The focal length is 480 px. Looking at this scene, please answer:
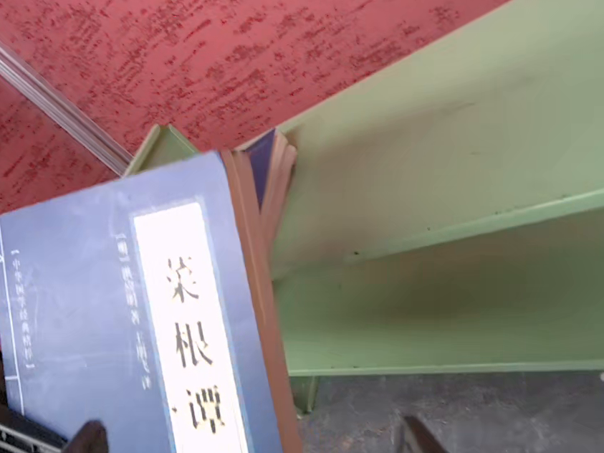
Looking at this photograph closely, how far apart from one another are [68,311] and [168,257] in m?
0.056

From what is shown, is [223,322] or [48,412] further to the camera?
[48,412]

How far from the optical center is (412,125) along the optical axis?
0.370 metres

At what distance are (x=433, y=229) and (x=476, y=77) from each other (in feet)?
0.406

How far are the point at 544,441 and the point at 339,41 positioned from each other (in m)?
0.463

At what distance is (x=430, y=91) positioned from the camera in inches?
14.95

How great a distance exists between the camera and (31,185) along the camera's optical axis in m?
0.789

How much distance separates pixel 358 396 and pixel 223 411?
47.3 cm

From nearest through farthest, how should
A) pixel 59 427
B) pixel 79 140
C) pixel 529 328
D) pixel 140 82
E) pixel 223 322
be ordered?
pixel 223 322
pixel 59 427
pixel 529 328
pixel 140 82
pixel 79 140

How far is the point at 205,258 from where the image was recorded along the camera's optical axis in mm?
168

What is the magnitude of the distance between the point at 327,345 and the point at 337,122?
0.215 metres

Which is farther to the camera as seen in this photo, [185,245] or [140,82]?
[140,82]

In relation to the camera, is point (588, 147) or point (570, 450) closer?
point (588, 147)

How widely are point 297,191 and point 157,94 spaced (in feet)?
1.586

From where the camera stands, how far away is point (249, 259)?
0.165 meters

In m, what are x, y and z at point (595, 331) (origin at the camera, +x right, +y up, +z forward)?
(0.199, -0.065, 0.373)

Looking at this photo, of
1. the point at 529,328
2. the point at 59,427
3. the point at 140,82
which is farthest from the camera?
the point at 140,82

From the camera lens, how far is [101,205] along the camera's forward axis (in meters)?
0.184

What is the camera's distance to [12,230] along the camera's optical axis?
7.95 inches

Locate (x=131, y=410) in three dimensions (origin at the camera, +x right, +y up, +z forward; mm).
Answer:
(-67, -65, 186)

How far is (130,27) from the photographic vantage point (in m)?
0.697

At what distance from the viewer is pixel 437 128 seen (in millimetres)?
348

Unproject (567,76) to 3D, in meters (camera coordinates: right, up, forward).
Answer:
(0.153, 0.084, 0.297)
